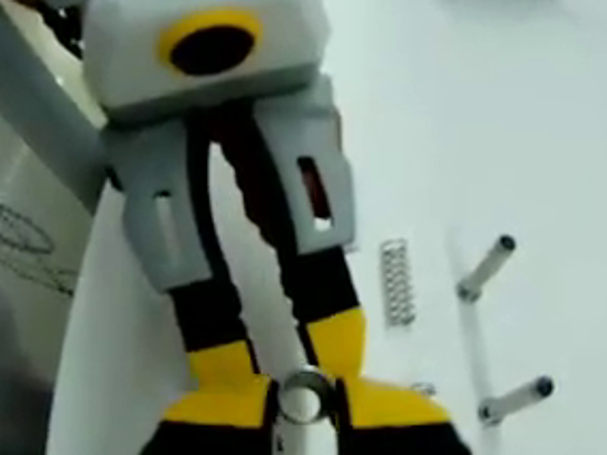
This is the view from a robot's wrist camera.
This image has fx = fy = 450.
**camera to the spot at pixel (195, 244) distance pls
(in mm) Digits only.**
146

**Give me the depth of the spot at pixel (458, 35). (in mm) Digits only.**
438

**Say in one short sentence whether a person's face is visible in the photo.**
No, there is no face in view.

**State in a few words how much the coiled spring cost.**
Can't tell from the photo.

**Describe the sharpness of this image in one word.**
Blurry

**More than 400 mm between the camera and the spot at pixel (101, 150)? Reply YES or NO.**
NO.

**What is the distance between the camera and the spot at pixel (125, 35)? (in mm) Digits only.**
95

